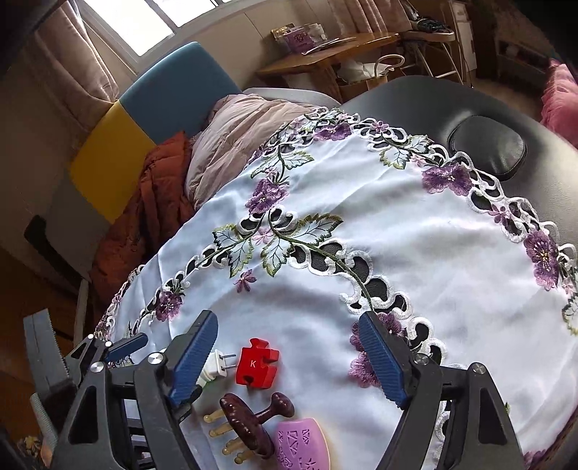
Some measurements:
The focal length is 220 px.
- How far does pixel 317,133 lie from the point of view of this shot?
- 319 millimetres
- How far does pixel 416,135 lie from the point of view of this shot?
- 232 millimetres
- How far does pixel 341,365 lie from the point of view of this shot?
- 158 millimetres
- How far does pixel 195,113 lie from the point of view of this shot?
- 651 millimetres
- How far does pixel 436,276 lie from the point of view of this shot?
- 154 millimetres
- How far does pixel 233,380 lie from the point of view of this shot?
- 192 millimetres
